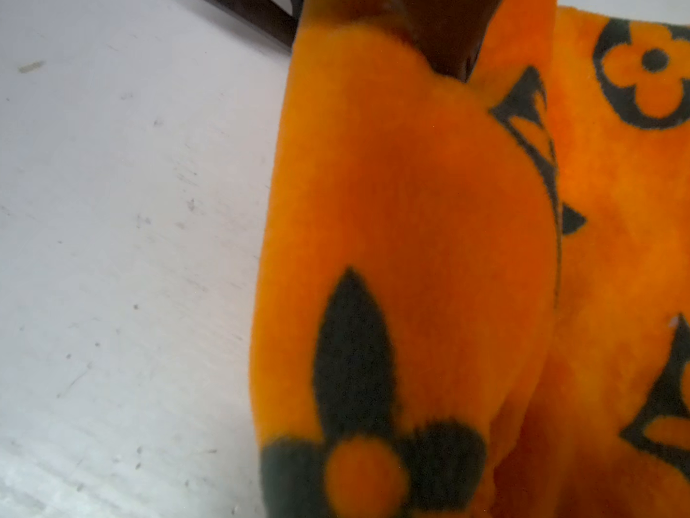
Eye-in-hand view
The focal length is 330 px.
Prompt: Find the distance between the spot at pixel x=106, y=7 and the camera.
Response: The spot at pixel x=106, y=7 sits about 12.8 centimetres away.

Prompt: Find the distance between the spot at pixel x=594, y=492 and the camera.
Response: The spot at pixel x=594, y=492 sits about 8.8 centimetres away.

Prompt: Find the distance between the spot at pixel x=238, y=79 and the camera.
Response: The spot at pixel x=238, y=79 sits about 12.8 centimetres away.

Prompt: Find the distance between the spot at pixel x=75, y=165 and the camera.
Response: The spot at pixel x=75, y=165 sits about 11.3 centimetres away.

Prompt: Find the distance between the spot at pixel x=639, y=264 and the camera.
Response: The spot at pixel x=639, y=264 sits about 11.4 centimetres away.

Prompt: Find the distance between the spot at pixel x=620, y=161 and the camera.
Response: The spot at pixel x=620, y=161 sits about 12.4 centimetres away.

